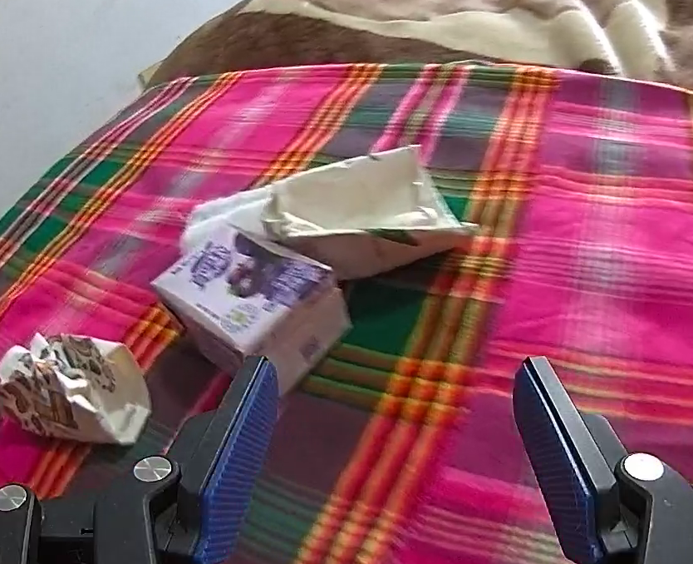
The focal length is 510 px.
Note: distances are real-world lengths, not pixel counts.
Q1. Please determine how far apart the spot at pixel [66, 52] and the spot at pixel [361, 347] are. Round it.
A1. 50 inches.

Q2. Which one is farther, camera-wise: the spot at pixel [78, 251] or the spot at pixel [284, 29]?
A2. The spot at pixel [284, 29].

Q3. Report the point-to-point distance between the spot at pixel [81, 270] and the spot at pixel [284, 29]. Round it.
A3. 18 inches.

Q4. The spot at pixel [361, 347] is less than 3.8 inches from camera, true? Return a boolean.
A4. False

